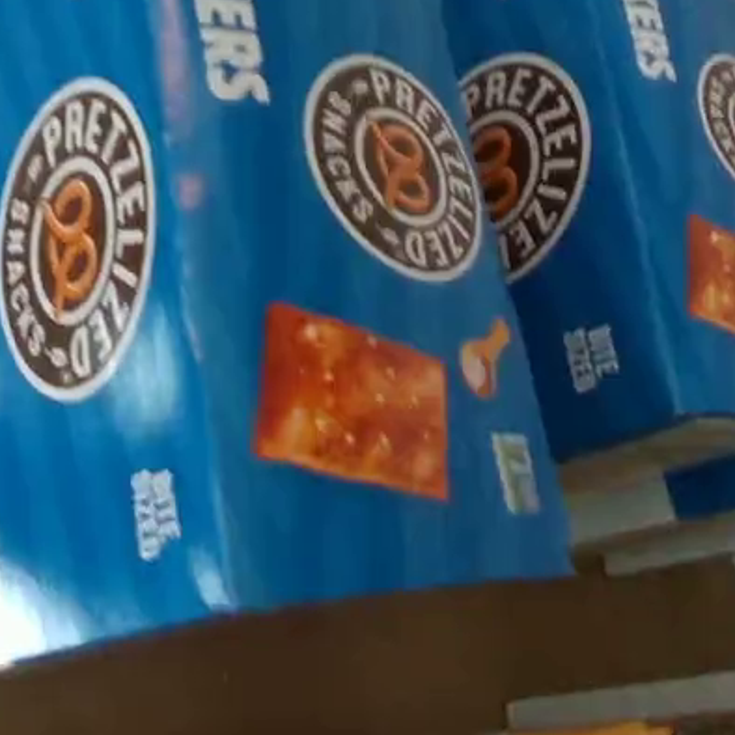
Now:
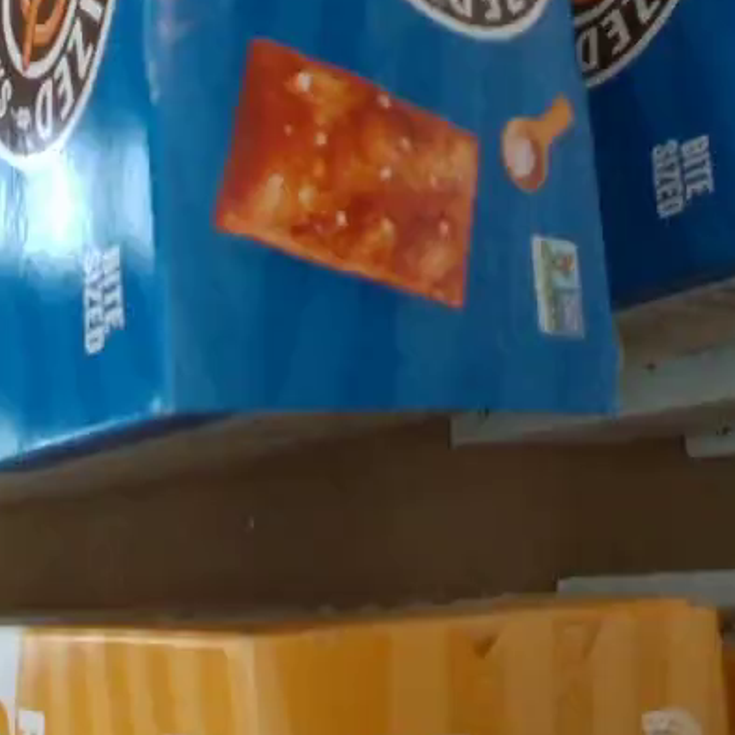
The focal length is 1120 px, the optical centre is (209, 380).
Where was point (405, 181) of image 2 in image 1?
[394, 403]
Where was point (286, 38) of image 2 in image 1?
[292, 299]
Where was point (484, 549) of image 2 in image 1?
[438, 682]
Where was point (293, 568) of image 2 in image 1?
[268, 717]
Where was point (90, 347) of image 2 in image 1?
[146, 555]
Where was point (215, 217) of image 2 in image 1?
[254, 447]
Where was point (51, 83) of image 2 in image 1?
[86, 330]
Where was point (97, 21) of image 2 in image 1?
[132, 287]
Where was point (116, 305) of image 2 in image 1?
[171, 519]
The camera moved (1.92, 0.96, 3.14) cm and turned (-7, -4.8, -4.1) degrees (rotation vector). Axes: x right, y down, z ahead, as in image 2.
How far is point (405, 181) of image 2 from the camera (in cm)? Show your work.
Same point in image 1: (394, 403)
Lens distortion: small
Without the rotation = (394, 403) rotated by (7, 4.8, 4.1) degrees = (496, 282)
Disparity in y = 282 - 181 = 101 px
Pixels from centre = 282 - 380 = -98 px
Depth = (focal length · move down - pixels from centre · move ahead) / disparity = (1120 · 0.96 - (-98) · 3.14) / 101 = (1075.2 - (-307.72)) / 101 = 1382.92 / 101 = 13.7 cm
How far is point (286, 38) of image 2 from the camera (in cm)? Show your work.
Same point in image 1: (292, 299)
Lens distortion: small
Without the rotation = (292, 299) rotated by (7, 4.8, 4.1) degrees = (400, 168)
Disparity in y = 168 - 38 = 130 px
Pixels from centre = 168 - 380 = -212 px
Depth = (focal length · move down - pixels from centre · move ahead) / disparity = (1120 · 0.96 - (-212) · 3.14) / 130 = (1075.2 - (-665.68)) / 130 = 1740.88 / 130 = 13.4 cm
